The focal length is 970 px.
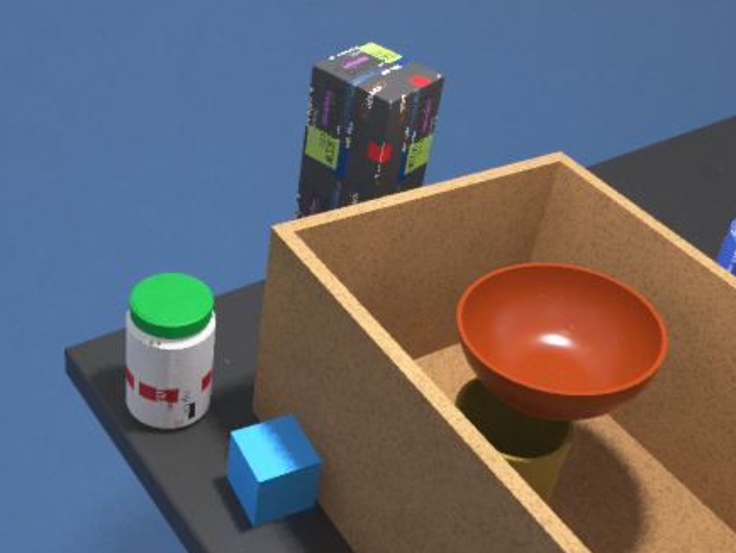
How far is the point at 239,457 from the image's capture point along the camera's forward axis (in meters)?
0.645

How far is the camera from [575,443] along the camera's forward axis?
2.459ft

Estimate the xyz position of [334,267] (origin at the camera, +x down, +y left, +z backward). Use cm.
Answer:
(-0.7, 2.3, -67.2)

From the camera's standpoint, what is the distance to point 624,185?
42.27 inches

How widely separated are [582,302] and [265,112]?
232.8cm

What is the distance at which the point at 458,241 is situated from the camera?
0.736 meters

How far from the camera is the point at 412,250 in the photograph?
27.97 inches

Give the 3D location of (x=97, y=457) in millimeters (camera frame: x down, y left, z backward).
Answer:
(334, 501, -1797)

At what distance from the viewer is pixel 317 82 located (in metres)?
0.706

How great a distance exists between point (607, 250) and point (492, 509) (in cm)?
29.4

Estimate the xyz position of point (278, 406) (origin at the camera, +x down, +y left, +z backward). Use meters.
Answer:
(0.091, 0.063, -0.689)

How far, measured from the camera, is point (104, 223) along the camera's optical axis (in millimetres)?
2360

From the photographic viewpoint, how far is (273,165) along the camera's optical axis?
2677mm

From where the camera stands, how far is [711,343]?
0.676m
